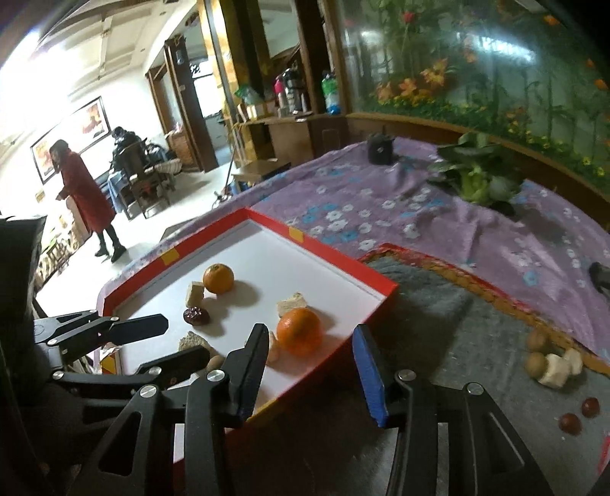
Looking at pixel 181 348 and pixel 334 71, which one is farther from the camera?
pixel 334 71

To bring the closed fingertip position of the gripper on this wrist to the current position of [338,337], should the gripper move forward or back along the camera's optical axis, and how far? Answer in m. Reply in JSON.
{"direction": "forward", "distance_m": 0.053}

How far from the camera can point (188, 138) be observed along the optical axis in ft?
9.66

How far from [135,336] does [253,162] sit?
1.72 meters

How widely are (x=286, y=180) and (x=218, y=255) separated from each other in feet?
0.75

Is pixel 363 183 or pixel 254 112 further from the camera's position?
pixel 254 112

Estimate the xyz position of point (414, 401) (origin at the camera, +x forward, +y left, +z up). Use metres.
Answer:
(0.061, -0.034, -0.041)

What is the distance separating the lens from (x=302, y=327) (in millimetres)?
160

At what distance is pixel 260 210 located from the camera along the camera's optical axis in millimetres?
383

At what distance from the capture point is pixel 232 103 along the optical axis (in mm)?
1628

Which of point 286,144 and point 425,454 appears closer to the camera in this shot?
point 425,454

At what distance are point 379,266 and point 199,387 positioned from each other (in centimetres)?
20.4

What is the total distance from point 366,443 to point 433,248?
0.725 feet

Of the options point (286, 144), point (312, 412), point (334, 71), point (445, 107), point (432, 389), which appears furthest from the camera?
point (286, 144)

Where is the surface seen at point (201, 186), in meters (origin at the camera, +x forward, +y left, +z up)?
(2.812, 1.433, 1.159)

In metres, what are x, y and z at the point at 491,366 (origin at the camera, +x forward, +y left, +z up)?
(0.138, -0.152, -0.078)

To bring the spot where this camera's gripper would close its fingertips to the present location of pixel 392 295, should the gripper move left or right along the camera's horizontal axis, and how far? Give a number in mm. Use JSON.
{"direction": "right", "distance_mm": 66}

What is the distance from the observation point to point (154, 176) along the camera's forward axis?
235.7 centimetres

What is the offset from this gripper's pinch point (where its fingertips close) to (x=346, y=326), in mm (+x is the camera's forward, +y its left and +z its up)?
(60, -31, -9)

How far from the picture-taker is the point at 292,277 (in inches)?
9.59

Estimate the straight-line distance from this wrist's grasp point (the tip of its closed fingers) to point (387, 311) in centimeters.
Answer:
8.5

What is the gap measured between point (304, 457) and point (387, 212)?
1.017ft

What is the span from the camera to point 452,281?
20.0cm

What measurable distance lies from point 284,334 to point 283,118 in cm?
163.8

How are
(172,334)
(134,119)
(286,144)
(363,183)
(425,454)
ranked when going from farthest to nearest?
1. (134,119)
2. (286,144)
3. (363,183)
4. (172,334)
5. (425,454)

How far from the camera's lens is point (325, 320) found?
0.20 metres

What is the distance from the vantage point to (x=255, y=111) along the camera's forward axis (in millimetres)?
1574
